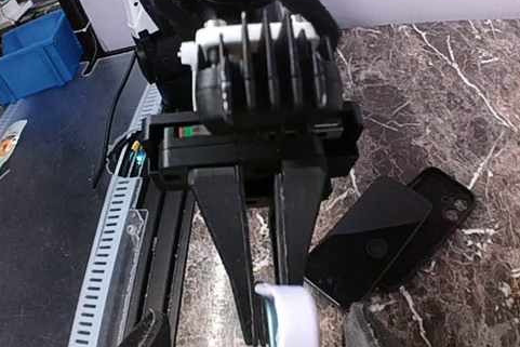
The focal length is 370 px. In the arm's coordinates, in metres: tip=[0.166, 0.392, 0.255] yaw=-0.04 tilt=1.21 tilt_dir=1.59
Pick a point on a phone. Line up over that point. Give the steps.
Phone: pixel (358, 251)
Spot straight below the gripper: (259, 329)
Error right in the image ≈ 0.060 m
Error up in the image ≈ 0.130 m
Image right, in the arm's axes = (cos(yaw), sin(yaw)) = (cos(-0.04), sin(-0.04)) = (0.999, -0.040)
Image up, in the arm's axes = (-sin(yaw), cos(yaw)) = (0.040, 0.999)
Move = error right * image right + error up * image up = 0.060 * (0.999, -0.040) + 0.130 * (0.040, 0.999) = (0.065, 0.127) m
New position = tip + move = (0.166, 0.392) + (0.065, 0.127) = (0.231, 0.519) m
Distance to move = sqrt(0.065^2 + 0.127^2) = 0.143 m
Already lined up (within 0.02 m)? 0.143 >= 0.02, so no
